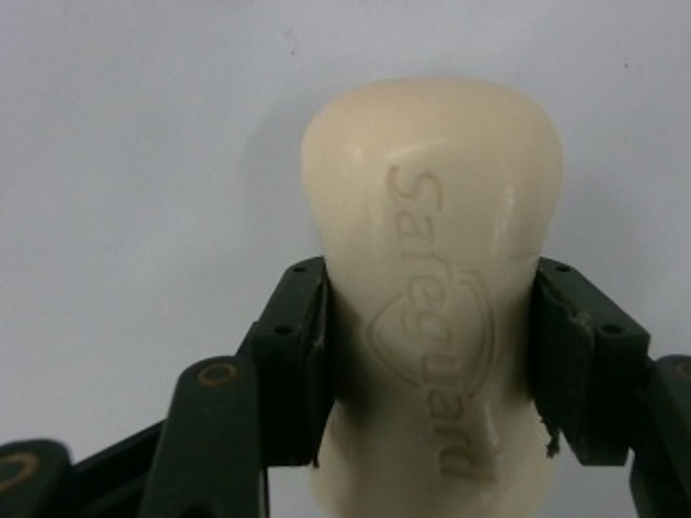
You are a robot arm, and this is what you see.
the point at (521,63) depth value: 4.5 inches
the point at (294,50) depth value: 4.5 inches
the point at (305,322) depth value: 3.0 inches
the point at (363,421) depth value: 3.3 inches
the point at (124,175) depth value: 4.9 inches
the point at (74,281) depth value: 5.2 inches
